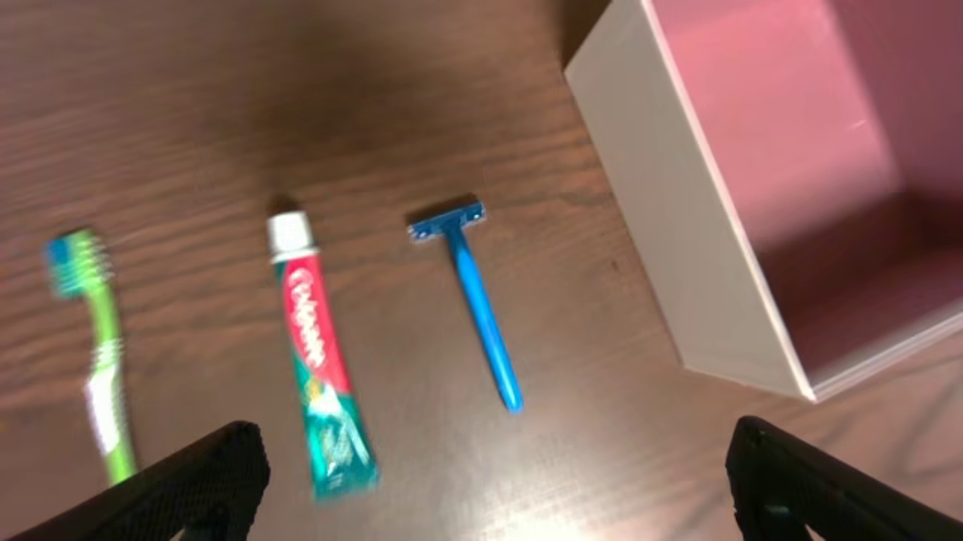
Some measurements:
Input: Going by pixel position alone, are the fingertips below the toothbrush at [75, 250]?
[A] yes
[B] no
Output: [A]
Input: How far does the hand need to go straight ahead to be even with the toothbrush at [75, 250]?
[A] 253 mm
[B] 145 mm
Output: [B]
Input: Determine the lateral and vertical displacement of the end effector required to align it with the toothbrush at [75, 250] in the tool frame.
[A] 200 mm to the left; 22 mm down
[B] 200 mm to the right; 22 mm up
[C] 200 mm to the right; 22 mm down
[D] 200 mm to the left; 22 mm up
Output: [A]
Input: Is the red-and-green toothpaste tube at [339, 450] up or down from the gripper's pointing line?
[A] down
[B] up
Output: [A]
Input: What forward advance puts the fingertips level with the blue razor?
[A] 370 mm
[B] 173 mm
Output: [B]
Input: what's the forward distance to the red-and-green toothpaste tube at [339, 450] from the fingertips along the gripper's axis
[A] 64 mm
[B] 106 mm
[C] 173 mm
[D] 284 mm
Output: [B]
